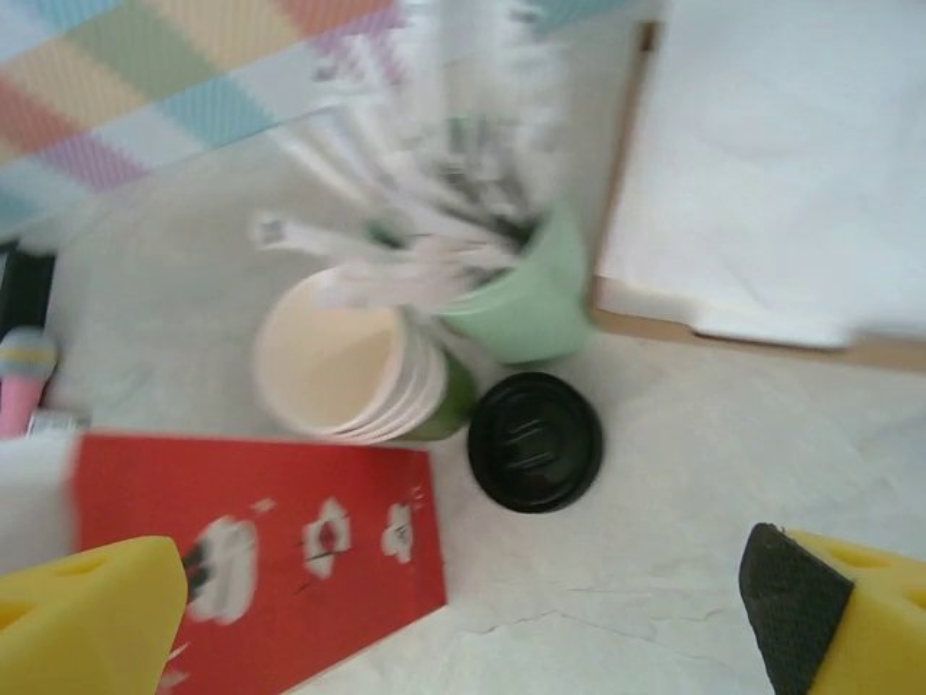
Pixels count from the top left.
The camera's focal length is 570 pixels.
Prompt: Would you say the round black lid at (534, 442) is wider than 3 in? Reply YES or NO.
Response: YES

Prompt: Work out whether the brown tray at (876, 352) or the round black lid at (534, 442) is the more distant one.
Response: I think the round black lid.

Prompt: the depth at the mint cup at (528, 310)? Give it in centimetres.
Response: The depth is 30.6 cm.

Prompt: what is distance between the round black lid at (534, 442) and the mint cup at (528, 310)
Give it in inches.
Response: My estimate is 4.4 in.

